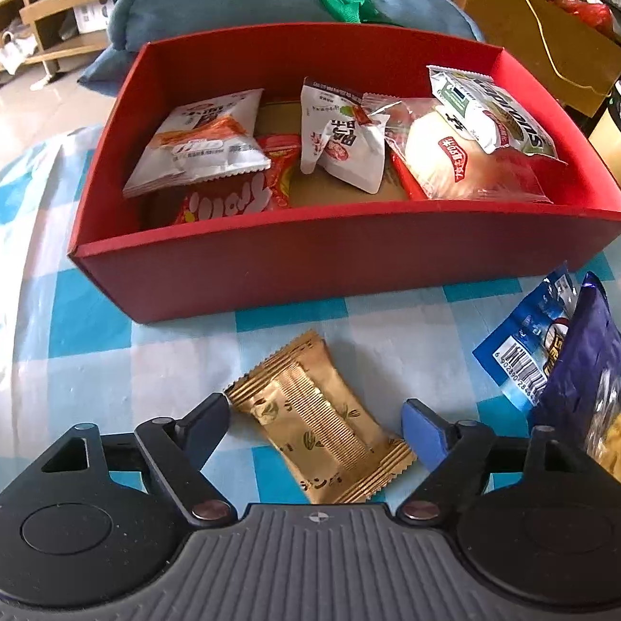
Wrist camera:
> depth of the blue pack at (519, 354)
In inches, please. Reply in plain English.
Measured from the camera, the blue pack at (519, 354) is 6.3 inches away.
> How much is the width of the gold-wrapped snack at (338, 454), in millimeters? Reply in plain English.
The real width of the gold-wrapped snack at (338, 454) is roughly 39 millimeters.
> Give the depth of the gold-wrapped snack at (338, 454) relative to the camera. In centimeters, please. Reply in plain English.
From the viewpoint of this photo, the gold-wrapped snack at (338, 454) is 14.2 centimeters away.
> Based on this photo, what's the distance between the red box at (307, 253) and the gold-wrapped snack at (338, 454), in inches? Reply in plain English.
The red box at (307, 253) and the gold-wrapped snack at (338, 454) sit about 3.2 inches from each other.
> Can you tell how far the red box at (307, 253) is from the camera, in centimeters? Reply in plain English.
Seen from the camera, the red box at (307, 253) lies at a depth of 13.5 centimeters.
